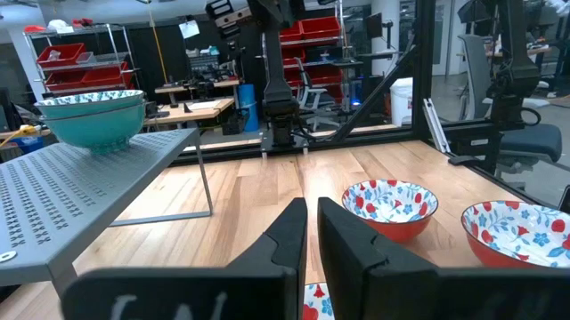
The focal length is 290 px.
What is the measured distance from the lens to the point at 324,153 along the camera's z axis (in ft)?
2.432

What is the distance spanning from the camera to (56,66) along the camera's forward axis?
4.534m

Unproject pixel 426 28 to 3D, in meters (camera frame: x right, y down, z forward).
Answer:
(0.323, -0.312, 0.664)

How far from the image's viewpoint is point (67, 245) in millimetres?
173

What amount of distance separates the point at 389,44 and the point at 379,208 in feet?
13.074

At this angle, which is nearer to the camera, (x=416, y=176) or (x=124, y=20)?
(x=416, y=176)

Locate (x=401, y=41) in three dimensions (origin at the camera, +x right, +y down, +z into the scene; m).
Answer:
(1.584, -1.692, 3.979)

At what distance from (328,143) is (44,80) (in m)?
5.669

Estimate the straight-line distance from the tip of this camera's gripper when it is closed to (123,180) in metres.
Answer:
0.230

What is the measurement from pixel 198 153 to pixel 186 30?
4.962m

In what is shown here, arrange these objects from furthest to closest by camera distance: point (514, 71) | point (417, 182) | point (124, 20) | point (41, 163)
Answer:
point (124, 20) > point (514, 71) > point (417, 182) > point (41, 163)

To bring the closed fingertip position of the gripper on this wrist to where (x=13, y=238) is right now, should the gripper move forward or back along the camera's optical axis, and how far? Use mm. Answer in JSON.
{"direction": "forward", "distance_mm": 75}

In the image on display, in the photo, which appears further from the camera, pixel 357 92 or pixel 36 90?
pixel 36 90

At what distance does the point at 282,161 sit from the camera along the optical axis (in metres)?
0.720

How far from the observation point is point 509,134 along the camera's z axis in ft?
4.902

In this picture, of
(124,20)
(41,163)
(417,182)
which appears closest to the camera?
(41,163)

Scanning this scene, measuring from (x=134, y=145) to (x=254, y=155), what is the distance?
0.400 meters

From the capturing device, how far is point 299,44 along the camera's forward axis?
4.446 meters

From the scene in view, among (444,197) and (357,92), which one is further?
(357,92)

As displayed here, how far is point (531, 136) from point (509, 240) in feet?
4.941

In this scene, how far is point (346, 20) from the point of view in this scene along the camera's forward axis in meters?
4.234

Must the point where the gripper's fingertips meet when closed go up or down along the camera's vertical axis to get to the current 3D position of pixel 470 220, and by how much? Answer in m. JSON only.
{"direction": "down", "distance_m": 0.047}

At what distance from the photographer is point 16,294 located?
363 millimetres

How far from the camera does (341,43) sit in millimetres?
4319

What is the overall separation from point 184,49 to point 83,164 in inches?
196.89

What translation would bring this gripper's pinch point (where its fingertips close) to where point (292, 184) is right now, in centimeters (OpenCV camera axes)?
(0.1, 2.5, 48.0)

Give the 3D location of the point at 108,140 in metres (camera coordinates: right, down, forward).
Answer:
(-0.220, -0.028, 0.352)
